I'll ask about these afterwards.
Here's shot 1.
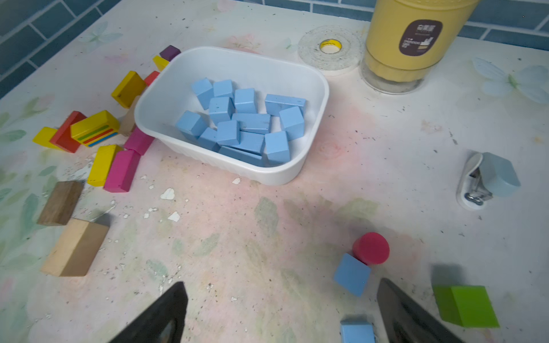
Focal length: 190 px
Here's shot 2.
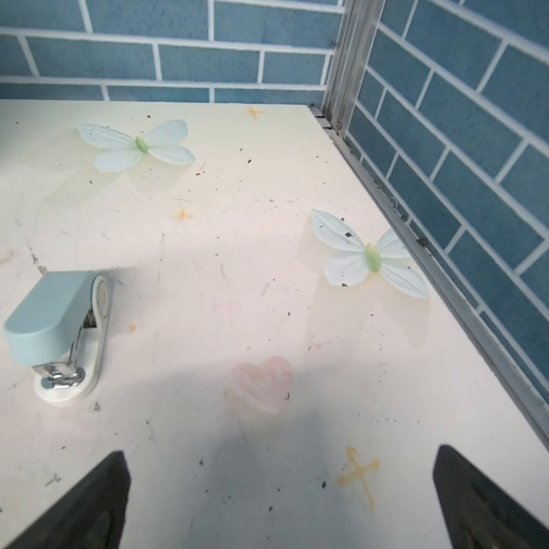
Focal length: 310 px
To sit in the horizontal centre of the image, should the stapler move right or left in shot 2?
right
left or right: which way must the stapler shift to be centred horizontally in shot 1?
left
